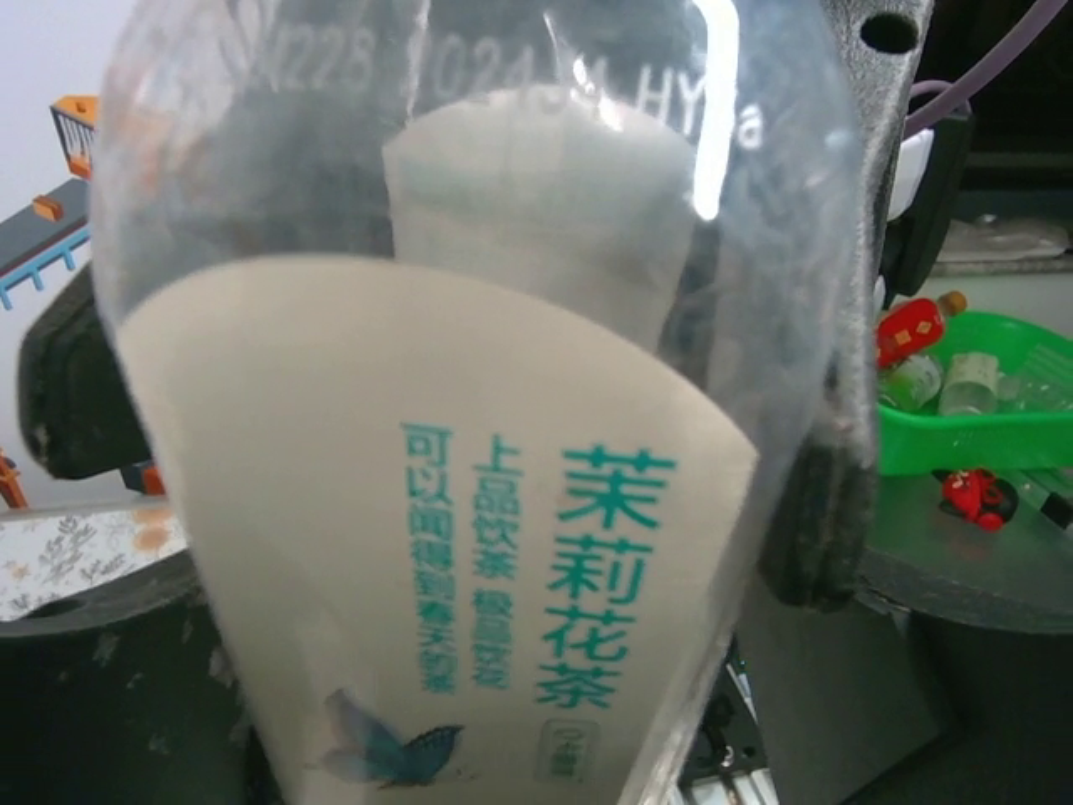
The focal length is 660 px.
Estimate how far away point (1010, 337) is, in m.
0.866
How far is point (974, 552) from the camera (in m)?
0.625
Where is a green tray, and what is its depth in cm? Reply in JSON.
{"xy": [922, 443], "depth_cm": 68.0}
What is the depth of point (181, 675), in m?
0.076
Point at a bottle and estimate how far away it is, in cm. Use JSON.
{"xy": [969, 389], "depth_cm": 79.0}
